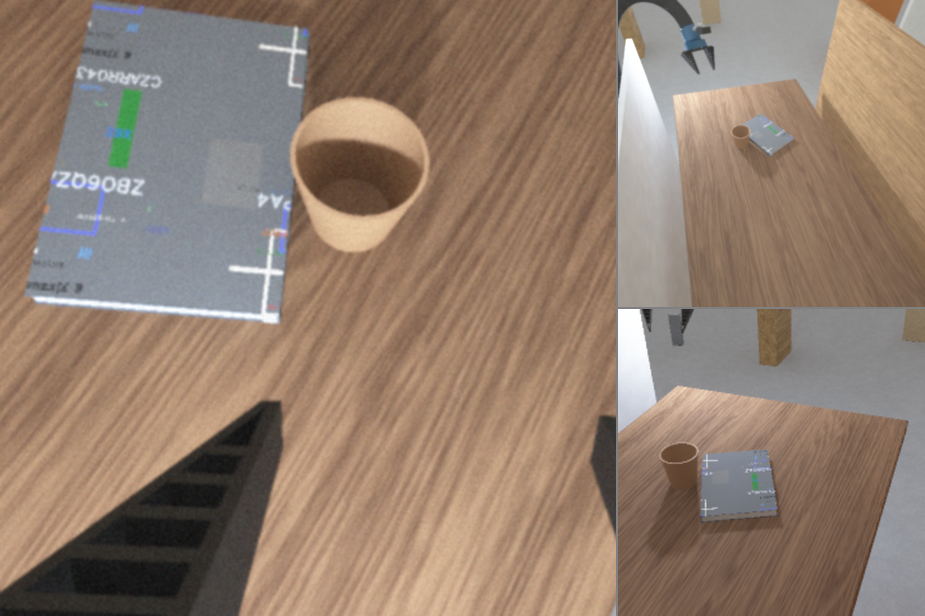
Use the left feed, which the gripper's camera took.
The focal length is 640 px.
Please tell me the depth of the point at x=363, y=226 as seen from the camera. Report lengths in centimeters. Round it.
39 centimeters
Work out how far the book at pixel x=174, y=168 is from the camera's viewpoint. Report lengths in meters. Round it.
0.46 meters
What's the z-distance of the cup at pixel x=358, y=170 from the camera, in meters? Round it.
0.46 meters
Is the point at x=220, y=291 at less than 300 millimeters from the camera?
No
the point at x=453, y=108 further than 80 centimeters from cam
No
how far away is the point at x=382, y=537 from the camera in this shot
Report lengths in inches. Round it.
16 inches
